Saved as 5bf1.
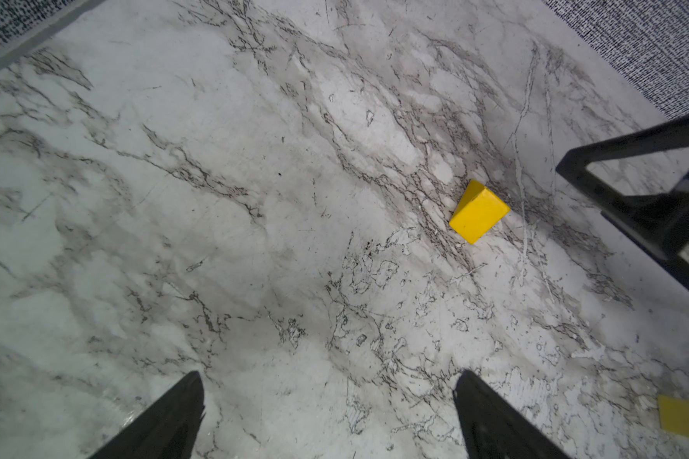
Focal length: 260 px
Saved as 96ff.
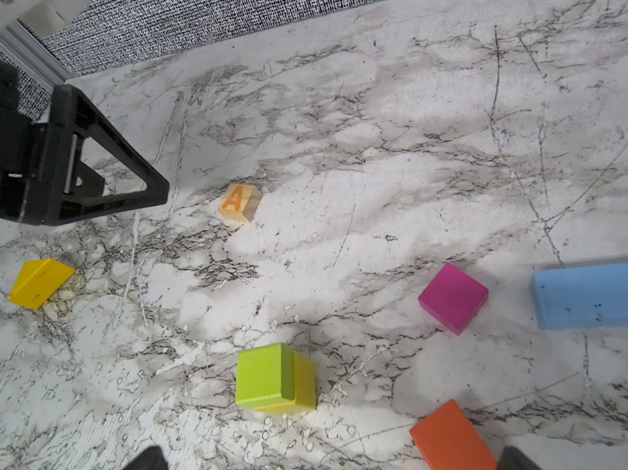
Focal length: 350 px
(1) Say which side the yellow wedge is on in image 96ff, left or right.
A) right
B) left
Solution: B
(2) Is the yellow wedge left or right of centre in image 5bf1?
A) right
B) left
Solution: A
